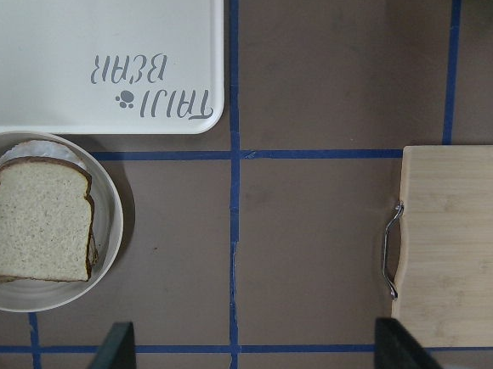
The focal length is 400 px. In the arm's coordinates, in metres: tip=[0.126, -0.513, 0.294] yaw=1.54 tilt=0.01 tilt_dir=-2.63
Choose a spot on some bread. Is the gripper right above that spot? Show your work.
Bread: at (40, 205)
Where the gripper would land: (235, 210)
Offset right in the picture ≈ -0.203 m
Offset up in the picture ≈ 0.017 m
Picture right, in the arm's axes = (cos(yaw), sin(yaw)) = (cos(1.54), sin(1.54)) = (0.031, 1.000)
Picture up, in the arm's axes = (-sin(yaw), cos(yaw)) = (-1.000, 0.031)
Move = offset right · picture right + offset up · picture up = -0.203 · (0.031, 1.000) + 0.017 · (-1.000, 0.031) = (-0.023, -0.202) m
Goal = tip + move = (0.126, -0.513) + (-0.023, -0.202) = (0.103, -0.715) m
Length of the move = √((-0.023)² + (-0.202)²) = 0.203 m
Lined up (within 0.02 m)? 0.203 ≥ 0.02, so no
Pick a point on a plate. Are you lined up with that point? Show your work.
Plate: at (21, 296)
Where the gripper would land: (235, 210)
Offset right in the picture ≈ -0.252 m
Offset up in the picture ≈ -0.097 m
Picture right, in the arm's axes = (cos(yaw), sin(yaw)) = (cos(1.54), sin(1.54)) = (0.031, 1.000)
Picture up, in the arm's axes = (-sin(yaw), cos(yaw)) = (-1.000, 0.031)
Move = offset right · picture right + offset up · picture up = -0.252 · (0.031, 1.000) + (-0.097) · (-1.000, 0.031) = (0.089, -0.255) m
Goal = tip + move = (0.126, -0.513) + (0.089, -0.255) = (0.215, -0.768) m
Length of the move = √(0.089² + (-0.255)²) = 0.270 m
Lined up (within 0.02 m)? 0.270 ≥ 0.02, so no
